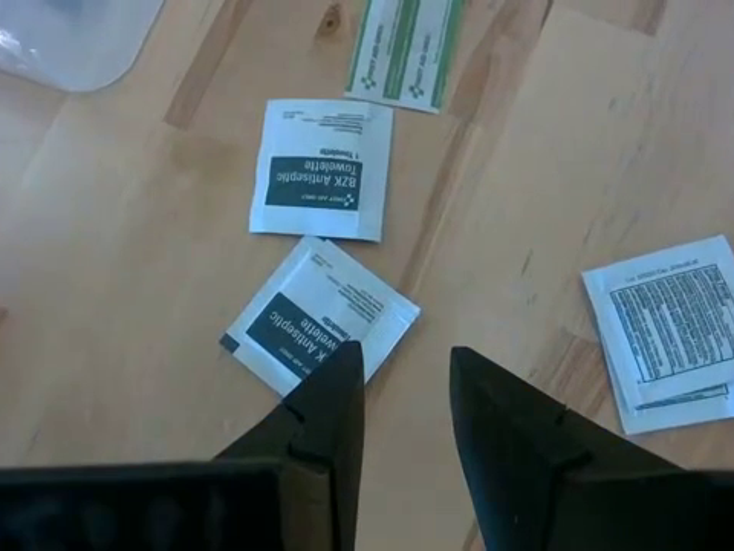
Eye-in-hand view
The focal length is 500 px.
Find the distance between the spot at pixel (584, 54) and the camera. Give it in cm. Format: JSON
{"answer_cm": 20.2}
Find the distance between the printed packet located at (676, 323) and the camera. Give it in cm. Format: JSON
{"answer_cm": 18.0}
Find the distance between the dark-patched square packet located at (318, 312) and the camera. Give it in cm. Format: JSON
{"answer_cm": 18.8}
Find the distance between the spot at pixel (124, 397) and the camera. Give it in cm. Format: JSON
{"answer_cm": 18.7}
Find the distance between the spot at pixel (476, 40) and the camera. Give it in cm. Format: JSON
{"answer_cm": 20.5}
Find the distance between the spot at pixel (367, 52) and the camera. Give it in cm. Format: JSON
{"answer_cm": 20.7}
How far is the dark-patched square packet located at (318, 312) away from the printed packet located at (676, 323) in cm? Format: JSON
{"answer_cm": 13.2}
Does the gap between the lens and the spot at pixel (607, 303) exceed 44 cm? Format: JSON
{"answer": false}
